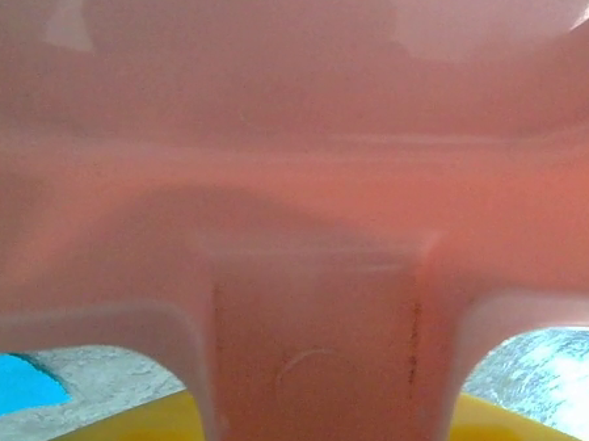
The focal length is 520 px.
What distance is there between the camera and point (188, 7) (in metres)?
0.071

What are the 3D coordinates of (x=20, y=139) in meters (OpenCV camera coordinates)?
(-0.038, -0.011, 0.072)

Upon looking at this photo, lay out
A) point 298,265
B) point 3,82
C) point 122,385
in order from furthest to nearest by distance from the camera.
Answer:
point 122,385
point 3,82
point 298,265

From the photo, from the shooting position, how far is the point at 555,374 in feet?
0.541

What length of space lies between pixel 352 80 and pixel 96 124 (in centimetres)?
3.8

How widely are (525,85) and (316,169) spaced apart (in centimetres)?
3.5

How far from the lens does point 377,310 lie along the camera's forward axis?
0.054m

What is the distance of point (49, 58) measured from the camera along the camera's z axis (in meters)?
0.073

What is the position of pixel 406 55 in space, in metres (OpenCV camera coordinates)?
(0.016, -0.024, 0.074)

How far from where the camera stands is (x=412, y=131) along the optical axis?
0.077 meters

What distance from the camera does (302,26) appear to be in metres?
0.072

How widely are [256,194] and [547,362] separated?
13.7 centimetres

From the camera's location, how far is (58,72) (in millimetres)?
73

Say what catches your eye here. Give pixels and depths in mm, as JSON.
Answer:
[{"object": "pink dustpan", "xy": [303, 91], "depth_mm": 75}]

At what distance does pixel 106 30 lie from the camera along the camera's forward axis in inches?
2.83

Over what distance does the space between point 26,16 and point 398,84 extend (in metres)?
0.053

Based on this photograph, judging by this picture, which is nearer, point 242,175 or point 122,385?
point 242,175

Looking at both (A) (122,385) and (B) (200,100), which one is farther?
(A) (122,385)
